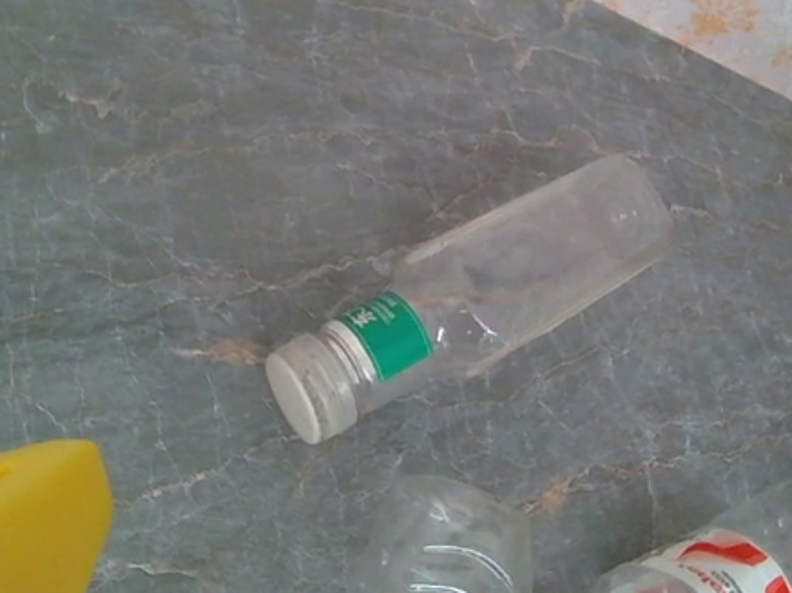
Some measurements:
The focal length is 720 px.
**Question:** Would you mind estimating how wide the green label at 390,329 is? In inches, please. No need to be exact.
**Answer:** Looks like 1 inch.

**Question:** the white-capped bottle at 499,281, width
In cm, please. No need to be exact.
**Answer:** Probably around 6 centimetres.

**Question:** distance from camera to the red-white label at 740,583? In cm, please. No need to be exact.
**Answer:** Its depth is about 29 centimetres.

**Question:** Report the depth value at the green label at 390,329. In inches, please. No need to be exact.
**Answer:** Roughly 11 inches.

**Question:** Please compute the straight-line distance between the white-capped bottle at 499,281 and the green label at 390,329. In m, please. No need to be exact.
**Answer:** 0.05 metres

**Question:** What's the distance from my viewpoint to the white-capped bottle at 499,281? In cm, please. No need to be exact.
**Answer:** It's roughly 31 centimetres from the lens.

